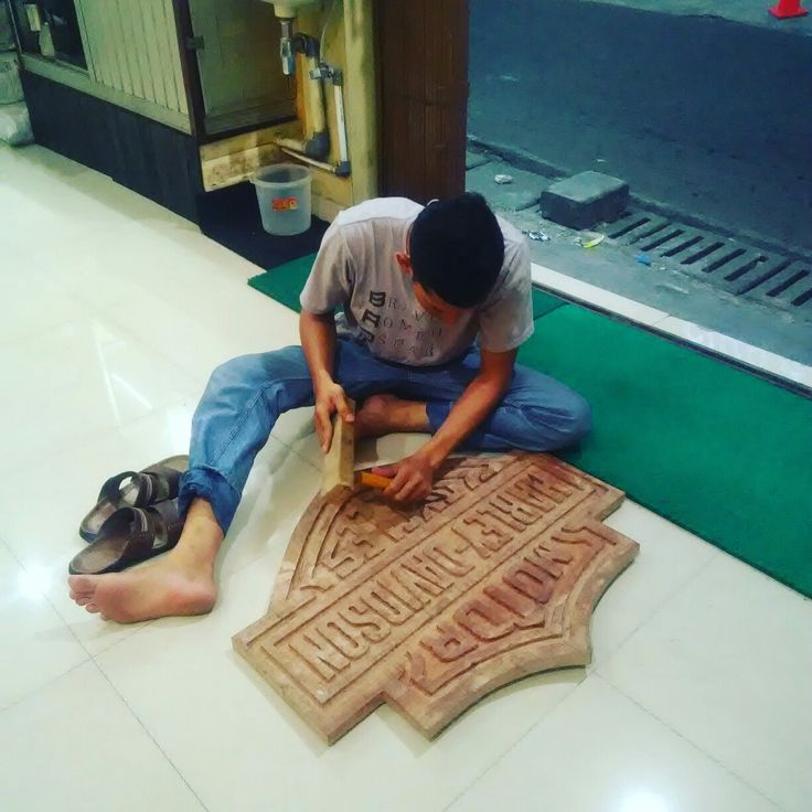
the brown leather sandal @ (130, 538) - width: 0.1 metres
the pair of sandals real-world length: 0.3 metres
